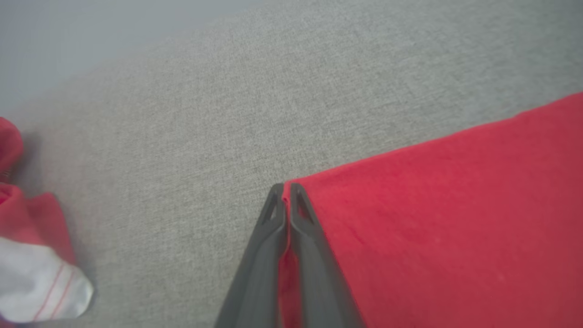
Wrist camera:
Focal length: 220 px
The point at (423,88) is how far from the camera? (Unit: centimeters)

That's 11.2 centimeters.

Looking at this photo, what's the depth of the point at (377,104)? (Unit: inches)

About 4.4 inches from the camera.

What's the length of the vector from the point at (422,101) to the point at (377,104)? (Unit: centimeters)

Best guess: 2.1 centimeters.

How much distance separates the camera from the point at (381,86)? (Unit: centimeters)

Close to 11.7 centimeters.

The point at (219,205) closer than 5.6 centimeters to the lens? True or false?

false

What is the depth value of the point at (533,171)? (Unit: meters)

Its depth is about 0.083 meters.

